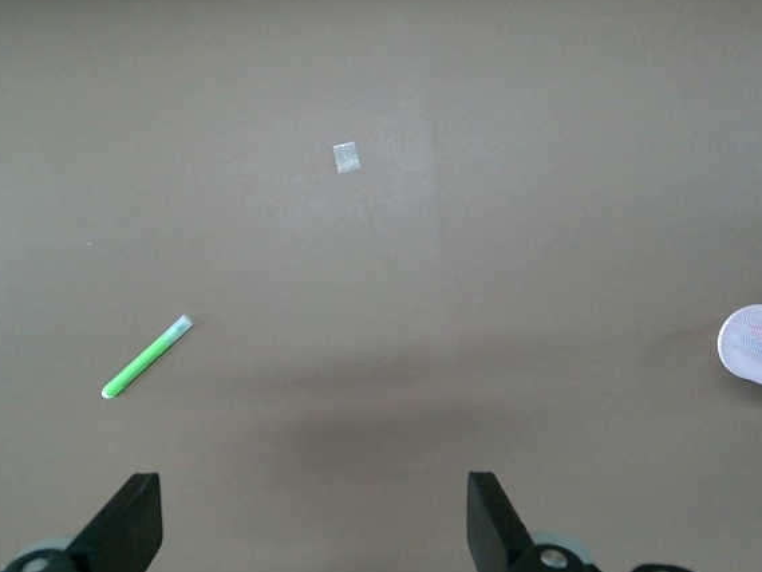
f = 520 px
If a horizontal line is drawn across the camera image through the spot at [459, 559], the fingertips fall above it.
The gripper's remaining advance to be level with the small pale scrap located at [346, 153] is 16.3 in.
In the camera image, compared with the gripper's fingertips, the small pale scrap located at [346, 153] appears higher.
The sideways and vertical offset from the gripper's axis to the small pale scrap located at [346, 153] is 0.3 in to the right and 6.7 in up.
